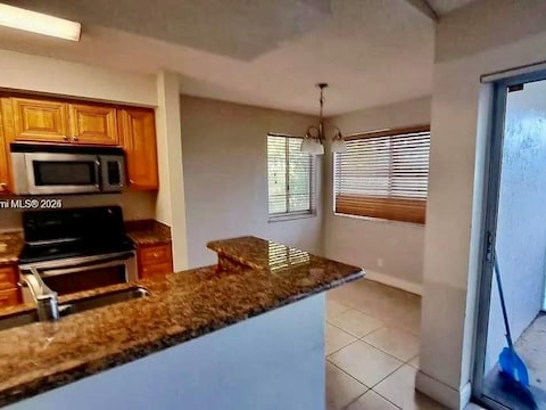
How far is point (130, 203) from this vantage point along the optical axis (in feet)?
10.5

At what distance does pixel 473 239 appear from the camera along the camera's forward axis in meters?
1.74

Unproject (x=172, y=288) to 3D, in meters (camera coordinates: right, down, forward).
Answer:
(-0.43, 0.36, 1.34)

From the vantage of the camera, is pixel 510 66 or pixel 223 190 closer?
pixel 510 66

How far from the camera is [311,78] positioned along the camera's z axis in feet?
9.22

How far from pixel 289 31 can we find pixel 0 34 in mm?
2042

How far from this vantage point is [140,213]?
3.26 meters

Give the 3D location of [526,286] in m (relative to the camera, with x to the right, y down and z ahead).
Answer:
(2.25, 0.72, 2.63)

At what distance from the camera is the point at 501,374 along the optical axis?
215 cm

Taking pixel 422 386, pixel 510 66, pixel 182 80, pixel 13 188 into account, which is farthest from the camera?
pixel 182 80

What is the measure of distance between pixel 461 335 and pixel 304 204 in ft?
10.2

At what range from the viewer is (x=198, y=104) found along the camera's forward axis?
356cm

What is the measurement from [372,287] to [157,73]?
3.47m

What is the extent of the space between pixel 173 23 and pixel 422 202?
3.32 metres

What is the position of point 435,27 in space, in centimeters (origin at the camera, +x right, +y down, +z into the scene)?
(97, -106, 179)

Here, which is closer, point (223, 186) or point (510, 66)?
point (510, 66)

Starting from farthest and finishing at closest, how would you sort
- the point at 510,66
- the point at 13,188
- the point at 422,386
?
the point at 13,188 > the point at 422,386 > the point at 510,66

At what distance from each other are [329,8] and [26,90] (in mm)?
2436

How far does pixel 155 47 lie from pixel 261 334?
6.70 feet

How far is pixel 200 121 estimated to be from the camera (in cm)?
358

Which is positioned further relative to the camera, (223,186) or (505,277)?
(223,186)

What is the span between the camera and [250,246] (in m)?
1.72

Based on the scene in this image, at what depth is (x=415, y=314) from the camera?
10.4ft
